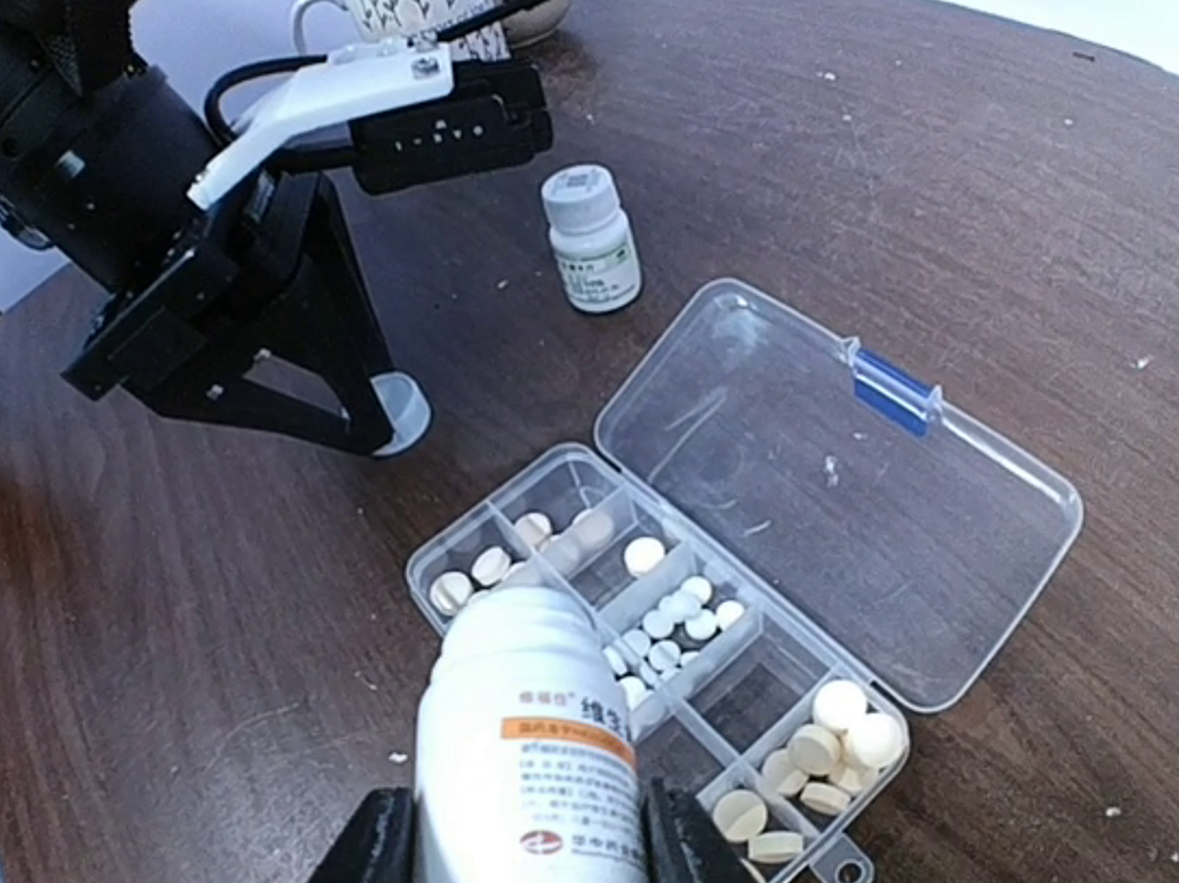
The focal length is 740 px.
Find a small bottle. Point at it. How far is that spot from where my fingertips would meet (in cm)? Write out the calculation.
Where the fingertips would meet: at (530, 822), depth ≈ 9.2 cm
Small bottle: at (592, 242), depth ≈ 25.2 cm
Forward = object depth − fingertip depth = 25.2 − 9.2 = 16.0 cm
Right of the fingertips ≈ 2.4 cm
Down from the fingertips ≈ -11.9 cm
Straight-line distance = √(forward² + right² + down²) = √(16.0² + 2.4² + (-11.9)²) = 20.1 cm
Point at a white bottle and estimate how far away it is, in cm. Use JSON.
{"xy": [531, 836], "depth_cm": 7.7}
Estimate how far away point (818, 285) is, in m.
0.255
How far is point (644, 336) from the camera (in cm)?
26.3
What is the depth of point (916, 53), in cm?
36.3
